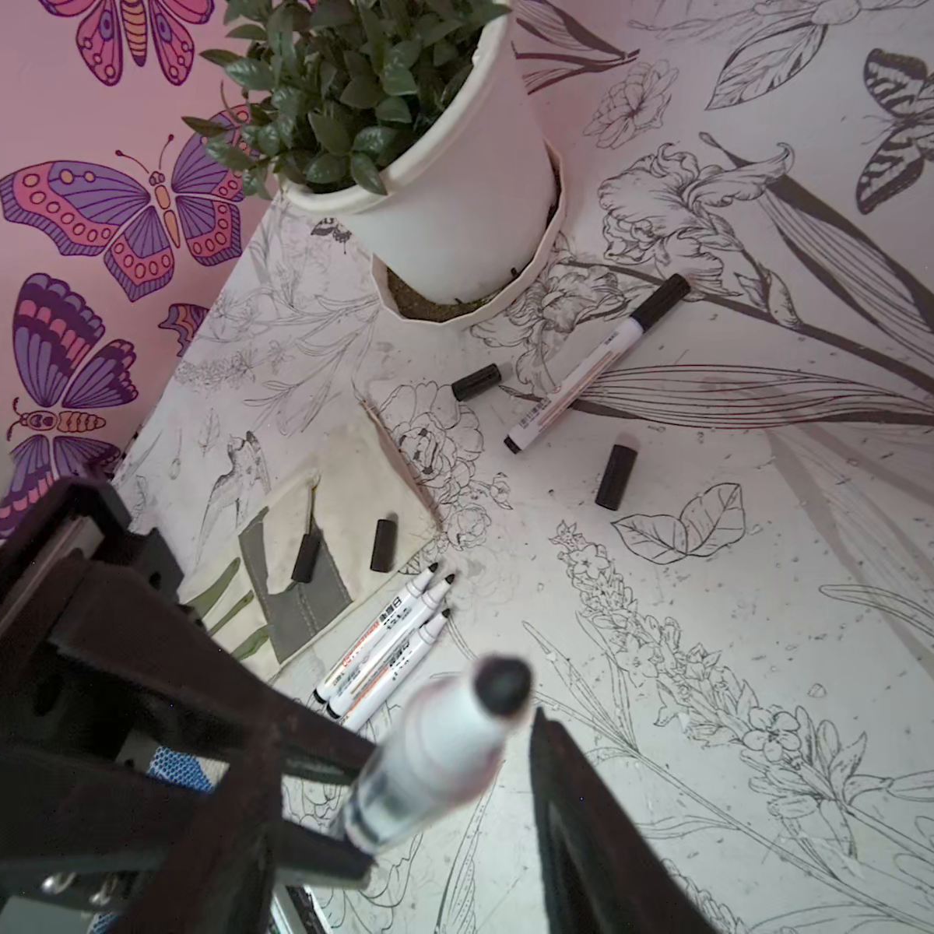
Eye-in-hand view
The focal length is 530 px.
(1) If you rotated this photo by 180 degrees, would the potted plant be the higher of the two, compared with the black pen cap seen at (x=674, y=289)? Format: JSON
Solution: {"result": "no"}
(2) If the potted plant were pulled directly toward the black pen cap seen at (x=674, y=289), would it move to the left or right in the image? Format: JSON
Solution: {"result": "right"}
(3) To push the potted plant away from the black pen cap seen at (x=674, y=289), should I put my hand on the right or left side of the potted plant, as seen from the camera? Format: JSON
Solution: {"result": "right"}
(4) Would the potted plant have a bigger row number than the black pen cap seen at (x=674, y=289) in an image array where row 0 is the top? Format: JSON
Solution: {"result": "no"}
